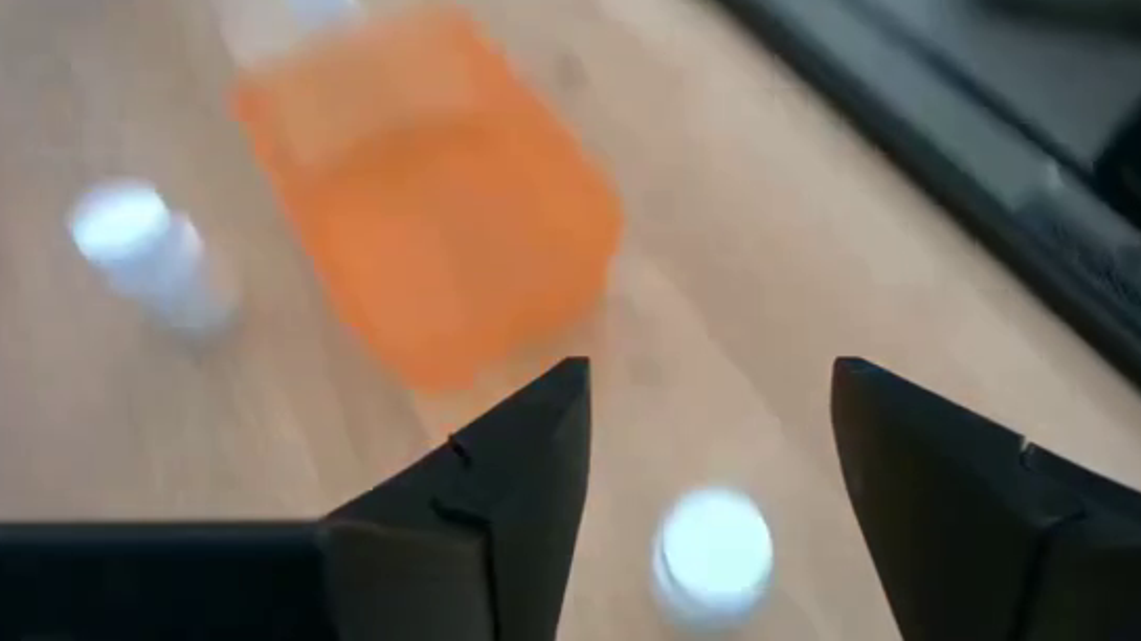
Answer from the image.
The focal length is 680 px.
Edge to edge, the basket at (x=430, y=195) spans 16.0 cm.
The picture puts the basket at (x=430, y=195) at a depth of 38.1 cm.
